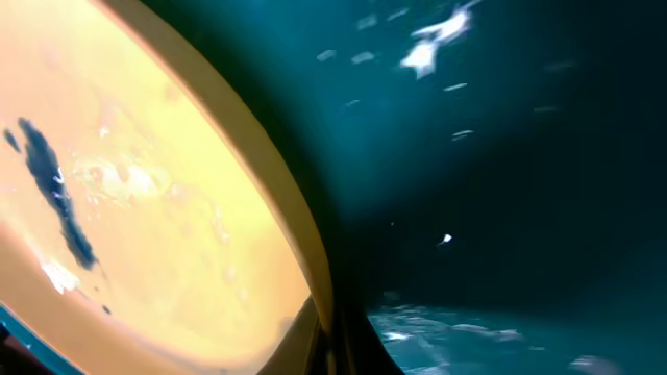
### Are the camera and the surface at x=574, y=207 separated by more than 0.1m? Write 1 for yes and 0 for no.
0

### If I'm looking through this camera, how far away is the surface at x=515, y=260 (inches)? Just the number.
2.9

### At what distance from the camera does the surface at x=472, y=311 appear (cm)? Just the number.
8.5

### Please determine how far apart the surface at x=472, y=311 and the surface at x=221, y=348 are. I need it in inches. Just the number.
3.6

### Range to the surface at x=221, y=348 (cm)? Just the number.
12.5

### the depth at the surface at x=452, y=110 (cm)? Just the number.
6.5

